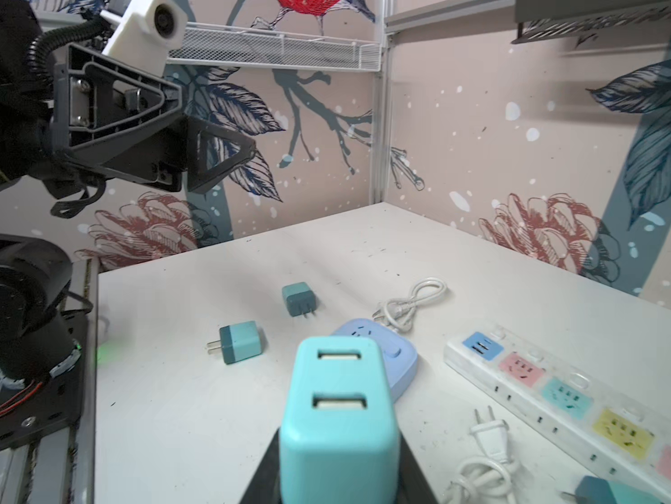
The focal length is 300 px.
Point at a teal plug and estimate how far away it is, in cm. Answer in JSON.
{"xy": [340, 430], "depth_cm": 6.4}
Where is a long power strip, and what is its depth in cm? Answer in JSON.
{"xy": [626, 443], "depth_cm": 24.9}
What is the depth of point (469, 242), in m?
0.655
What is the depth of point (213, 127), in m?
0.274
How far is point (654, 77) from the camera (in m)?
0.443
